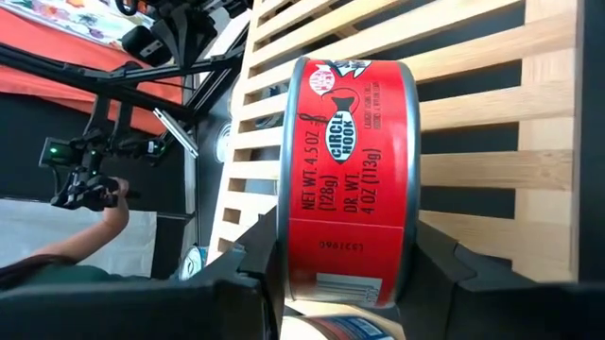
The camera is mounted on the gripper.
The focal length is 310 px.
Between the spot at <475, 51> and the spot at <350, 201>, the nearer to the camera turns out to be the spot at <350, 201>.
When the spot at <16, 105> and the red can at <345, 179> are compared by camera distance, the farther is the spot at <16, 105>.
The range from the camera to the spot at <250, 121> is 29.6 cm.
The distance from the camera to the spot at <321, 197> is 7.9 cm.
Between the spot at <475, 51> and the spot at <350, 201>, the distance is 12.0 cm.
